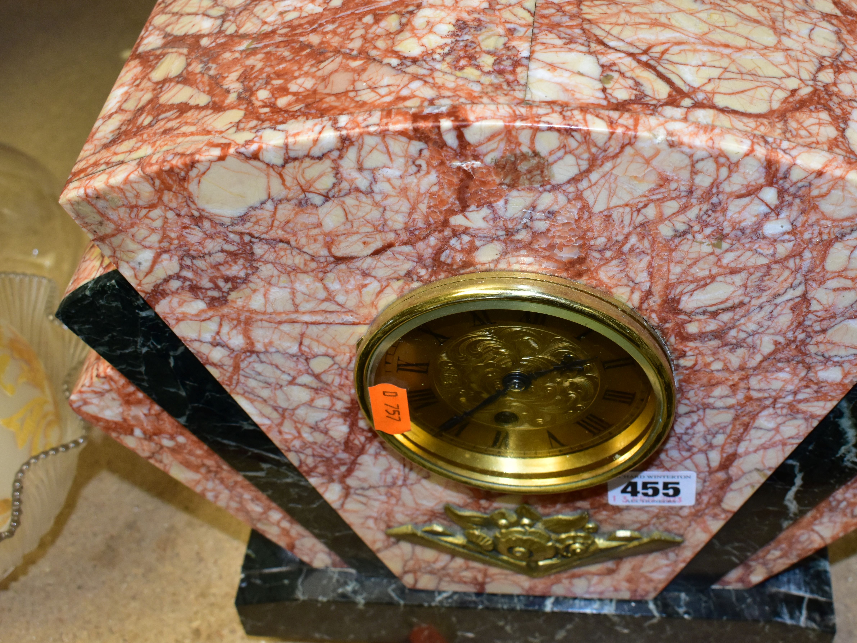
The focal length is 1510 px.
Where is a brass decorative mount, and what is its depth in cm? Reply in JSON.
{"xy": [531, 539], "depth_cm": 69.5}
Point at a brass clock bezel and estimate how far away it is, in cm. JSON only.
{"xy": [531, 301], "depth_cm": 55.7}
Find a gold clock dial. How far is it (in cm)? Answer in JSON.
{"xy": [520, 382], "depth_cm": 61.1}
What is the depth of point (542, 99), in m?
0.535
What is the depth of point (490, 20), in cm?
56.6
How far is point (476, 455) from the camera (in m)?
0.648
